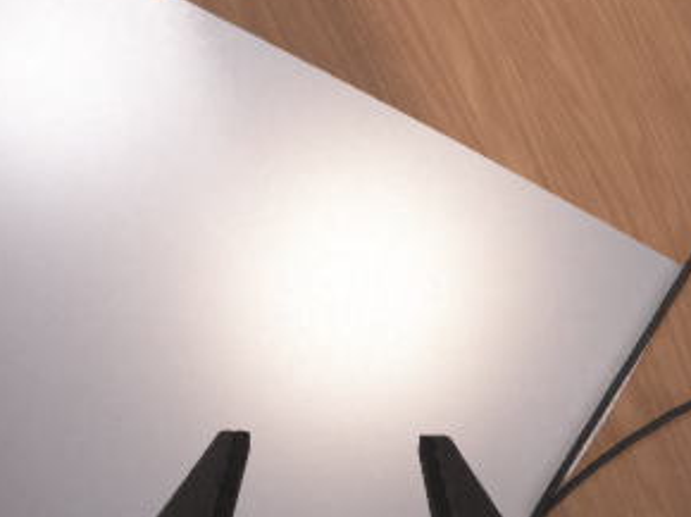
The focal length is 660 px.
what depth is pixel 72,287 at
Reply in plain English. It's roughly 0.256 metres from the lens.
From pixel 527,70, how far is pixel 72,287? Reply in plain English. The distance is about 0.200 metres.
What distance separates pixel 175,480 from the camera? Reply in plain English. 0.263 metres.
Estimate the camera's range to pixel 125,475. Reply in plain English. 0.264 metres.
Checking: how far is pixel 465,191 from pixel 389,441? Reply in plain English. Estimated: 0.101 metres.
